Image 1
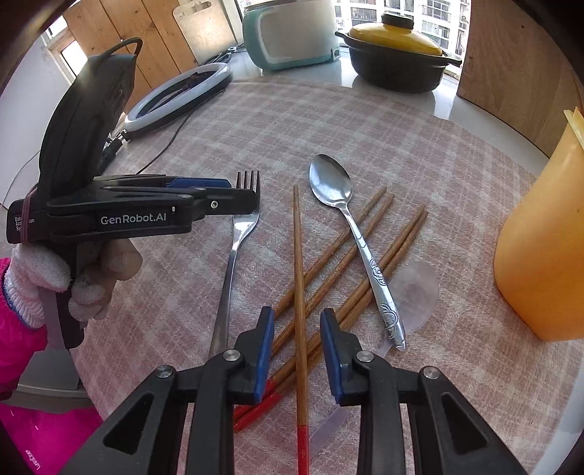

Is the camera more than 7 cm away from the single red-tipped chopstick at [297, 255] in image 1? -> Yes
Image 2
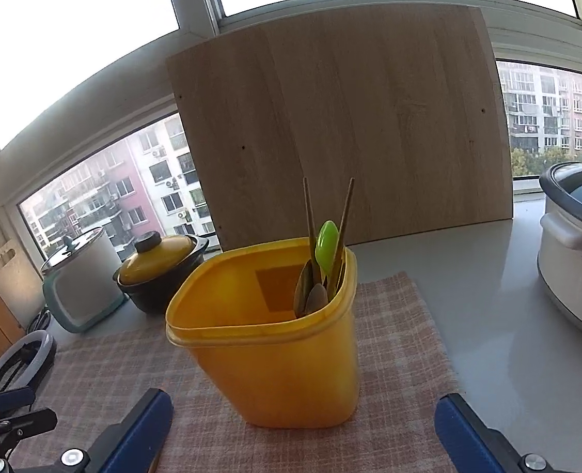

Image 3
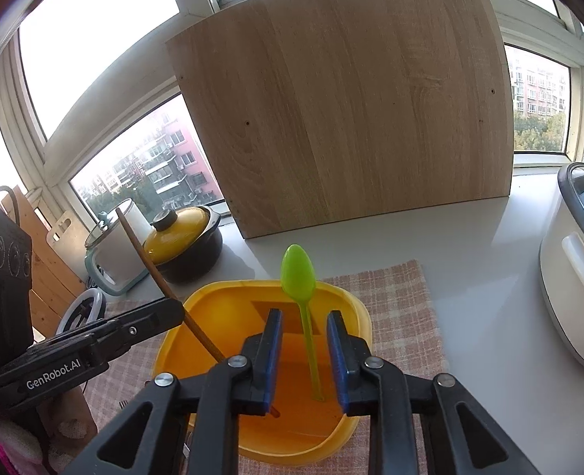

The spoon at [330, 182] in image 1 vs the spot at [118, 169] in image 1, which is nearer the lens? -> The spoon at [330, 182] in image 1
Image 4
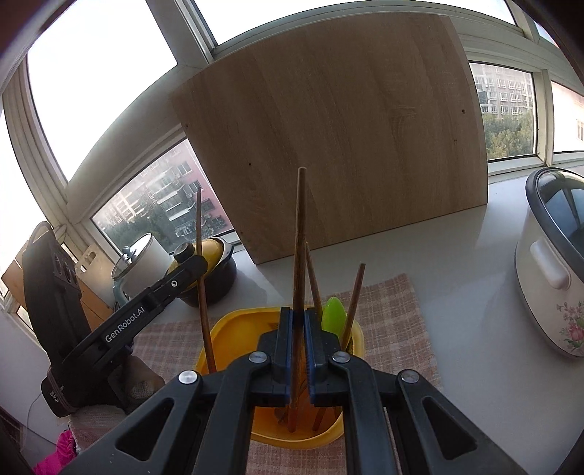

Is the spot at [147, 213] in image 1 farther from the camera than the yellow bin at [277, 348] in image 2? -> No
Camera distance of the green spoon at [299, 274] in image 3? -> 15.6 cm
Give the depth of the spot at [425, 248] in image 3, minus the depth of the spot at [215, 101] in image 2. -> -16.2 cm
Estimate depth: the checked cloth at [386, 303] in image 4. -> 30.6 cm
